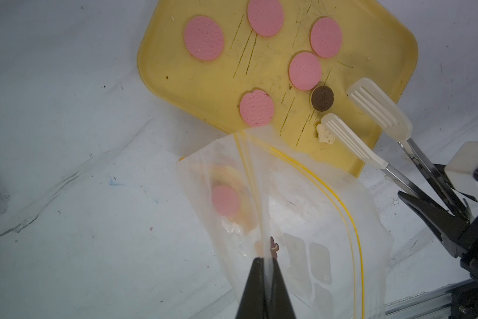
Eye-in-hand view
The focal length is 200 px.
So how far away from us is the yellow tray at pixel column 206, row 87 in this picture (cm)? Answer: 22.6 cm
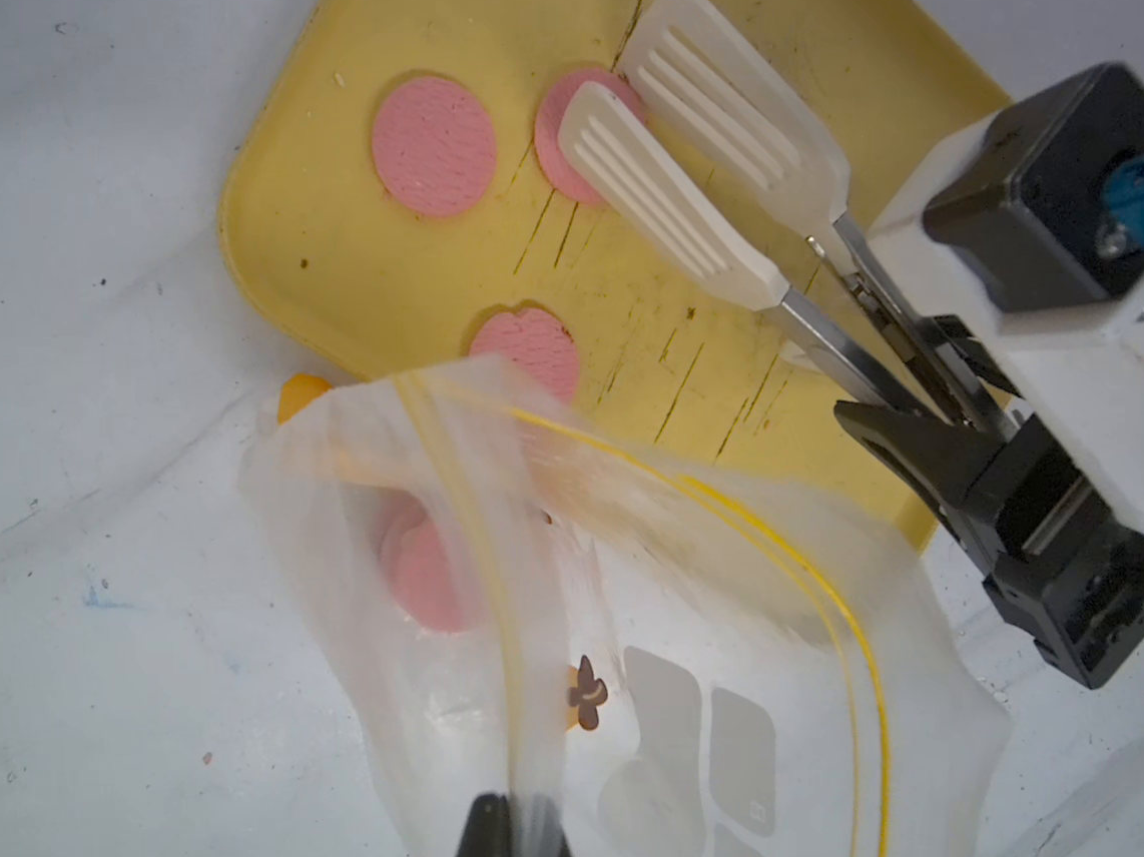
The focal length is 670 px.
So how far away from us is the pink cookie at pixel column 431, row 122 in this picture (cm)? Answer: 23.1 cm
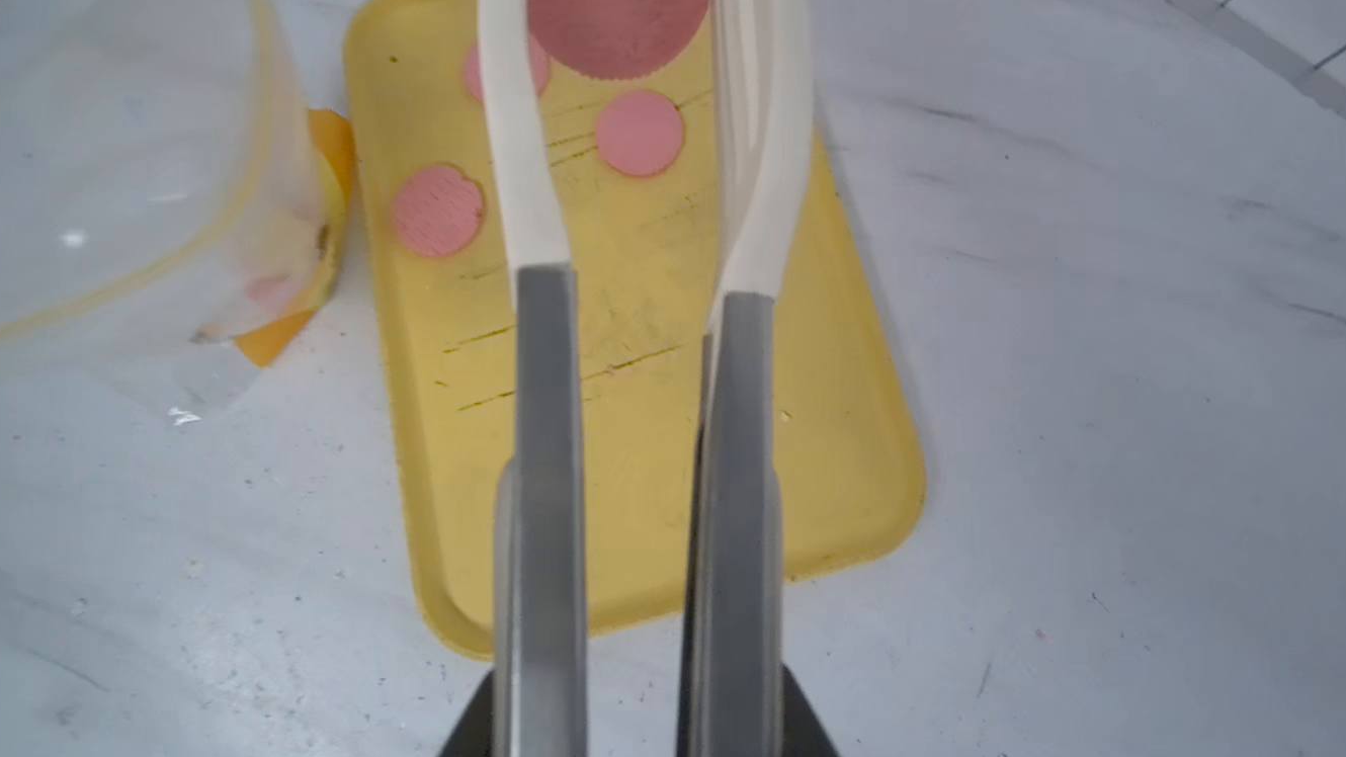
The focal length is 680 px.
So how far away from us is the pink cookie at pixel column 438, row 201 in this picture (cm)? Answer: 32.5 cm
